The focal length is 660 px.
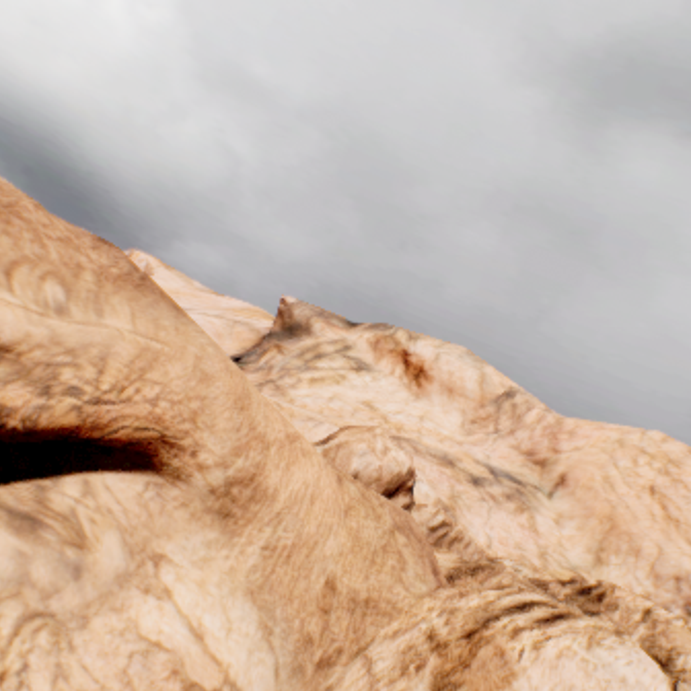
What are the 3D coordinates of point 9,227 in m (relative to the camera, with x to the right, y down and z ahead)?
(-4.17, -1.44, 8.73)

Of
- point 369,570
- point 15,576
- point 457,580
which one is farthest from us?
point 457,580

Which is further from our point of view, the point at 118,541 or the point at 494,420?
the point at 494,420

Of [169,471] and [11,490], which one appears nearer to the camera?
[11,490]

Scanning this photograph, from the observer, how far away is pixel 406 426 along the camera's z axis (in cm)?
2799

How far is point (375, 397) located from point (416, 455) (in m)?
8.20

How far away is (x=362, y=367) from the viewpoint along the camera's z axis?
33636 mm

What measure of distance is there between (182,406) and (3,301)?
2455 millimetres

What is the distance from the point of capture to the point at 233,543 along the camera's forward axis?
930 centimetres

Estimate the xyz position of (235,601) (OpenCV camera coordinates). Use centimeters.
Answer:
(-145, 350, 891)

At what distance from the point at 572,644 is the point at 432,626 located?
230cm

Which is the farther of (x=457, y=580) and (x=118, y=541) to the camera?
(x=457, y=580)

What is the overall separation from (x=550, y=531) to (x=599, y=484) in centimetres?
293

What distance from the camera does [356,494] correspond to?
11.5m

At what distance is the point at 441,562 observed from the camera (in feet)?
45.2

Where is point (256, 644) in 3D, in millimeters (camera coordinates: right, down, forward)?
(-1166, 4063, 8821)

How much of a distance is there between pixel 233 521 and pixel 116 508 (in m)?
1.64

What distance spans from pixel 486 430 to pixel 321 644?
22.1 metres

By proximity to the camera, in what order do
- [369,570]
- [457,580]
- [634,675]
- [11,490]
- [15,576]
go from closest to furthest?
[15,576]
[11,490]
[634,675]
[369,570]
[457,580]

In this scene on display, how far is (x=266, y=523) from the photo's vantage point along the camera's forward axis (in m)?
9.61

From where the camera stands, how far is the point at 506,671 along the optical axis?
29.4 feet

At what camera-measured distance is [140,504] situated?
878cm

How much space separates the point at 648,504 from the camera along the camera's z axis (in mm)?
22401
